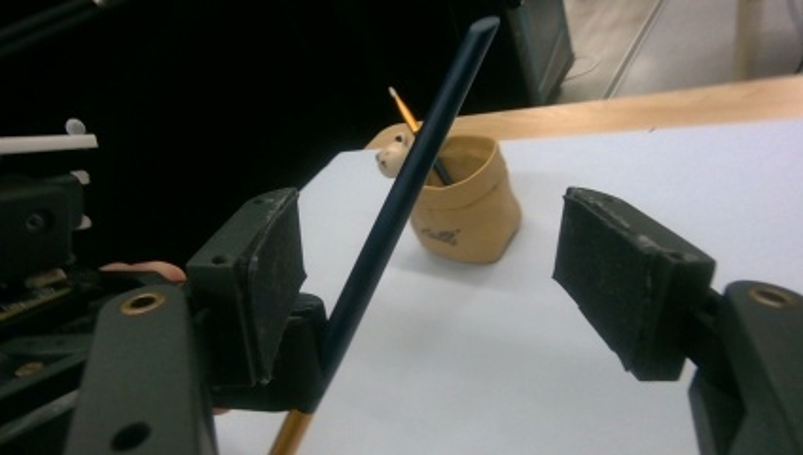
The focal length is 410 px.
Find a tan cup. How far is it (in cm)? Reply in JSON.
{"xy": [468, 203], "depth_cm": 27.5}
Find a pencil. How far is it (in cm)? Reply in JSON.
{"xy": [417, 179], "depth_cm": 9.6}
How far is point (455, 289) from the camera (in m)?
0.305
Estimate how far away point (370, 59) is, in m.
1.381
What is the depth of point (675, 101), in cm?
39.8
